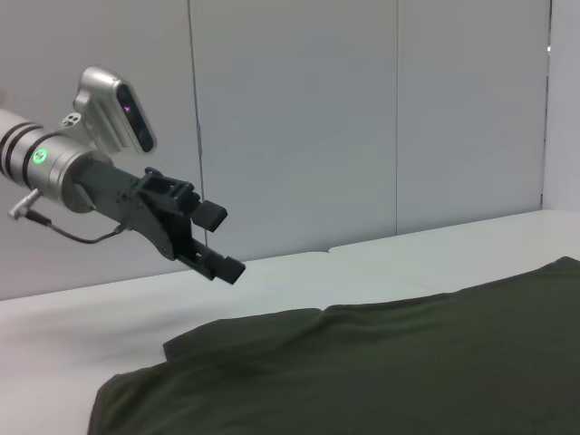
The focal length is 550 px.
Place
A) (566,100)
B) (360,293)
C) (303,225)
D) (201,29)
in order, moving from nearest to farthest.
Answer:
1. (360,293)
2. (201,29)
3. (303,225)
4. (566,100)

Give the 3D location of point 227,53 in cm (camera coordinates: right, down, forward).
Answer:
(-10.7, -26.1, 86.5)

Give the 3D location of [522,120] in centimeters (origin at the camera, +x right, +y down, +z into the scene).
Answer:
(48.7, -21.1, 118.8)

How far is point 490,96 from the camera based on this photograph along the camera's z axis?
3.732 feet

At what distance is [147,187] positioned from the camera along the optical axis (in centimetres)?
49.4

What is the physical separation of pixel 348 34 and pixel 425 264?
16.54 inches

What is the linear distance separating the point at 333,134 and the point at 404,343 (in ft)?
1.693

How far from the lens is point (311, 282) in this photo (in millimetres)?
788

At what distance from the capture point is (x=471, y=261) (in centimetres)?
85.5

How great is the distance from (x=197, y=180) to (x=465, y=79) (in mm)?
585

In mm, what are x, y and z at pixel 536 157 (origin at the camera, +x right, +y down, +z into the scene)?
(532, -137, 1225)

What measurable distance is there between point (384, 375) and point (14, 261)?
1.846 feet

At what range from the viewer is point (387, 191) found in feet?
3.469

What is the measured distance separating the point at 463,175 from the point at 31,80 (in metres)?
0.813

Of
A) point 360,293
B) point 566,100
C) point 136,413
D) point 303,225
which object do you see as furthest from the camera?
point 566,100

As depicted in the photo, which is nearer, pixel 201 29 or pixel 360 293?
pixel 360 293

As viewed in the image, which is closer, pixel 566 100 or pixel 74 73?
pixel 74 73

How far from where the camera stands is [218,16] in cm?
85.0

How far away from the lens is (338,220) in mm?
1015

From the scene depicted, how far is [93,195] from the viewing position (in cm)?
53.3

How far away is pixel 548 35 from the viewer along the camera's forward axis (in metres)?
1.178

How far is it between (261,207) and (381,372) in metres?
0.494

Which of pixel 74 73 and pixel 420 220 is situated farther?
pixel 420 220
